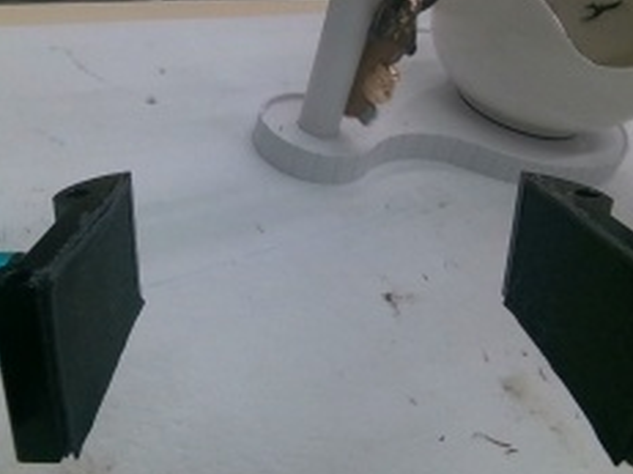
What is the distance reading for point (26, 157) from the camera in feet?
0.775

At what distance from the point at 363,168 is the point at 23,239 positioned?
0.155 metres

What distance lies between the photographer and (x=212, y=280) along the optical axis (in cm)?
21.2

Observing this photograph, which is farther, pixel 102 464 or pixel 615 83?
pixel 615 83

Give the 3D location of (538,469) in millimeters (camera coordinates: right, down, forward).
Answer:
(67, 71, 189)

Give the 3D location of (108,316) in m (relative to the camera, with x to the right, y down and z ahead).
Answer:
(-0.031, 0.012, 0.087)

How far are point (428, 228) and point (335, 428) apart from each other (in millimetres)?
118

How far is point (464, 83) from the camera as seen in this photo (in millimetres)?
327

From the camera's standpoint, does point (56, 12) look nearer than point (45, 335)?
No

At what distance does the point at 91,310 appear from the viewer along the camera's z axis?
81 mm

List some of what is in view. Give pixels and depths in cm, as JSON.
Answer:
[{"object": "white post", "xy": [354, 9], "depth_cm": 24.7}]

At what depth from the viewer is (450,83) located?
36.9 centimetres

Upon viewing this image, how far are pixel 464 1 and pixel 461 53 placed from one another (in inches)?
1.04

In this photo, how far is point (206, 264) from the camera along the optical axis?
0.715 ft

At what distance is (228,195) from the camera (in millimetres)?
252

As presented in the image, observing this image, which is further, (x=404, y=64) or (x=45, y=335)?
(x=404, y=64)

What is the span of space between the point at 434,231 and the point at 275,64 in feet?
0.529

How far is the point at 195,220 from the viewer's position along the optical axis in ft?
0.770
